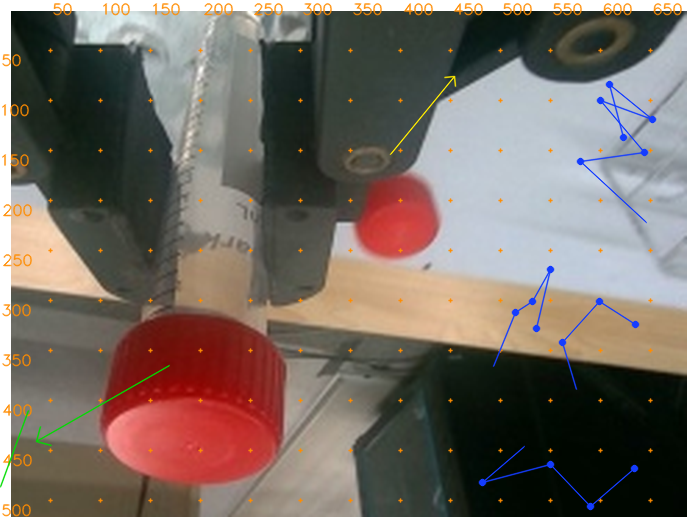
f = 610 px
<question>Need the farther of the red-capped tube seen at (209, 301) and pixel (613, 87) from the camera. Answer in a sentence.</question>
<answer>My answer is pixel (613, 87).</answer>
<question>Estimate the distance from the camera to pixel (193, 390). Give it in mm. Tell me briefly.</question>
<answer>Around 66 mm.</answer>
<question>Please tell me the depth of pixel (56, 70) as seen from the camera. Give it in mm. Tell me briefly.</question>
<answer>Looks like 72 mm.</answer>
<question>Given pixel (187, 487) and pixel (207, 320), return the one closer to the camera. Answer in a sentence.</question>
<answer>Pixel (207, 320) sits closer.</answer>
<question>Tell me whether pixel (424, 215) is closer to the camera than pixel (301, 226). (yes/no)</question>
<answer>No.</answer>
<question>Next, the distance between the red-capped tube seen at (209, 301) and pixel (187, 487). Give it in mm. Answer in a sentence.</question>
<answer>They're about 1420 mm apart.</answer>
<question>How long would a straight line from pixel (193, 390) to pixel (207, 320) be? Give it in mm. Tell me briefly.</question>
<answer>10 mm</answer>
